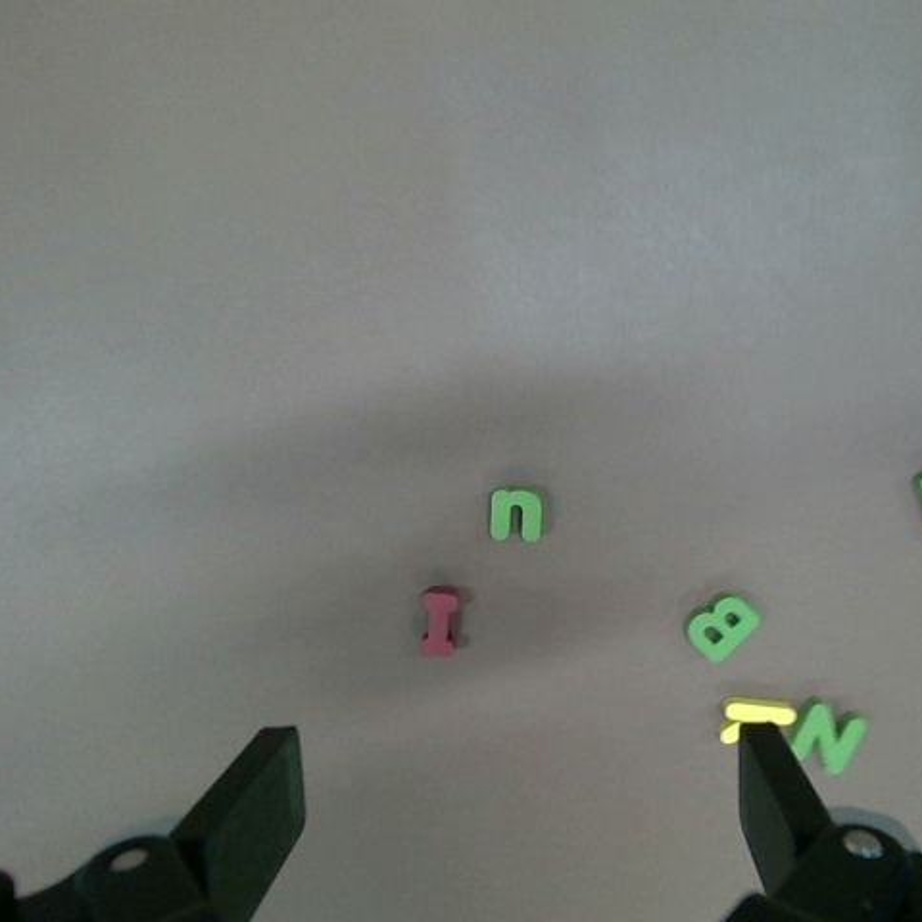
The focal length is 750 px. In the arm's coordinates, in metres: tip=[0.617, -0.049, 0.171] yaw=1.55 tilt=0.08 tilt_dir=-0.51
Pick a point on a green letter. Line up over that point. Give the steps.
Green letter: at (504, 500)
Spot straight below the gripper: (557, 527)
Error right in the picture ≈ -0.022 m
Error up in the picture ≈ 0.015 m
Picture right, in the arm's axes = (cos(yaw), sin(yaw)) = (cos(1.55), sin(1.55)) = (0.021, 1.000)
Picture up, in the arm's axes = (-sin(yaw), cos(yaw)) = (-1.000, 0.021)
Move = error right × picture right + error up × picture up = -0.022 × (0.021, 1.000) + 0.015 × (-1.000, 0.021) = (-0.015, -0.022) m
New position = tip + move = (0.617, -0.049) + (-0.015, -0.022) = (0.602, -0.071) m
Length of the move = √((-0.015)² + (-0.022)²) = 0.027 m
Already lined up (within 0.02 m)? 0.027 ≥ 0.02, so no
